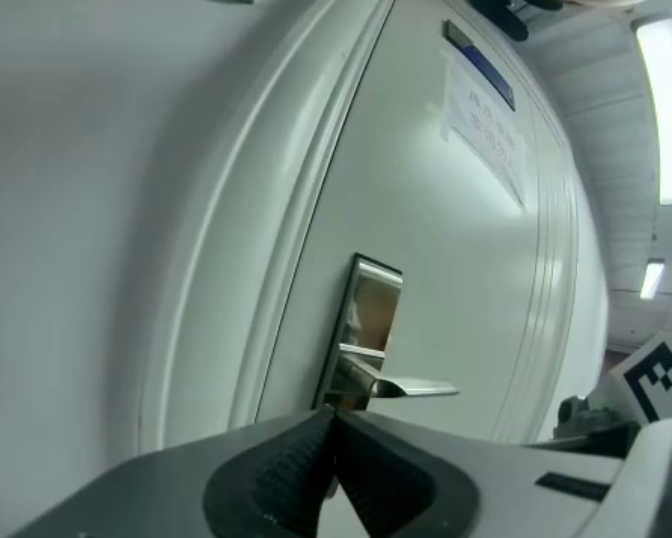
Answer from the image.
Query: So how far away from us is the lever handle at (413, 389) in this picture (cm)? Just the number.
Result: 19.3
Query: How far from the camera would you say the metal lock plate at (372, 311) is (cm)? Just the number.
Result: 25.0
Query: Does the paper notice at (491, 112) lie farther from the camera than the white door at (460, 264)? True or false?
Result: True.
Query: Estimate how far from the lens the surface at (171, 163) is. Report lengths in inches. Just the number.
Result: 6.6
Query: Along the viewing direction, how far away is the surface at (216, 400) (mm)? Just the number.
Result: 169
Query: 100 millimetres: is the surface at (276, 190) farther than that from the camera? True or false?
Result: True.
